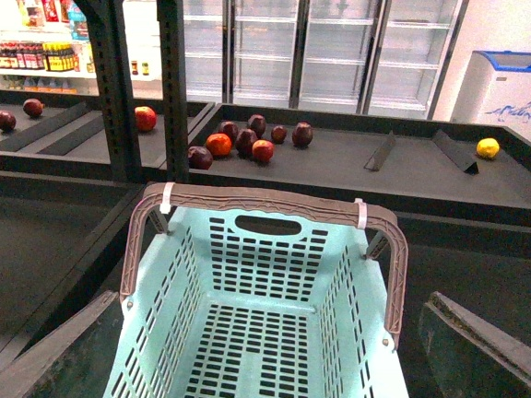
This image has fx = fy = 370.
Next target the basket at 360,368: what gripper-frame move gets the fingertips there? 0.128 meters to the right, 0.266 meters down and 0.190 meters forward to get there.
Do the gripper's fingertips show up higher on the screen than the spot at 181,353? Yes.
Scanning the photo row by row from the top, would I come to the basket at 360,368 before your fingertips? No.
